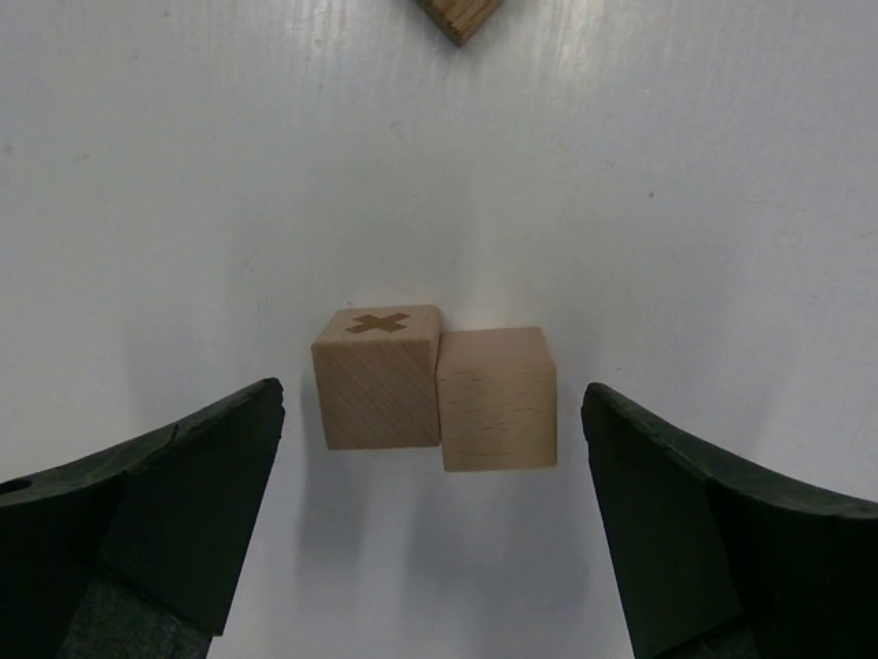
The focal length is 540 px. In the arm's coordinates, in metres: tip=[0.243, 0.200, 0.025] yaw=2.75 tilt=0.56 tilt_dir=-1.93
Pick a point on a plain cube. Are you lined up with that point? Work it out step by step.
Plain cube: at (498, 398)
Where the gripper would land: (430, 393)
Offset right in the picture ≈ 0.018 m
Offset up in the picture ≈ 0.006 m
Picture right, in the arm's axes = (cos(yaw), sin(yaw)) = (cos(2.75), sin(2.75)) = (-0.924, 0.382)
Picture up, in the arm's axes = (-sin(yaw), cos(yaw)) = (-0.382, -0.924)
Move = offset right × picture right + offset up × picture up = 0.018 × (-0.924, 0.382) + 0.006 × (-0.382, -0.924) = (-0.019, 0.001) m
Target = tip + move = (0.243, 0.200) + (-0.019, 0.001) = (0.224, 0.201) m
Length of the move = √((-0.019)² + 0.001²) = 0.019 m
Lined up (within 0.02 m)? 0.019 < 0.02, so yes
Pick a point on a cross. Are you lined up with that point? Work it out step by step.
Cross: at (377, 378)
Where the gripper would land: (430, 393)
Offset right in the picture ≈ -0.012 m
Offset up in the picture ≈ 0.011 m
Picture right, in the arm's axes = (cos(yaw), sin(yaw)) = (cos(2.75), sin(2.75)) = (-0.924, 0.382)
Picture up, in the arm's axes = (-sin(yaw), cos(yaw)) = (-0.382, -0.924)
Move = offset right × picture right + offset up × picture up = -0.012 × (-0.924, 0.382) + 0.011 × (-0.382, -0.924) = (0.007, -0.015) m
Target = tip + move = (0.243, 0.200) + (0.007, -0.015) = (0.250, 0.185) m
Length of the move = √(0.007² + (-0.015)²) = 0.017 m
Lined up (within 0.02 m)? 0.017 < 0.02, so yes
